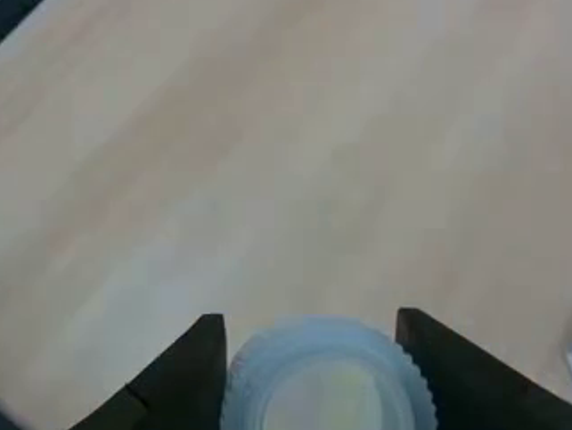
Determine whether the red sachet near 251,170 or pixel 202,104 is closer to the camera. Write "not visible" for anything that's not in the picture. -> not visible
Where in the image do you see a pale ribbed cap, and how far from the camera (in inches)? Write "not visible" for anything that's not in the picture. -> 326,423, 3.3 inches
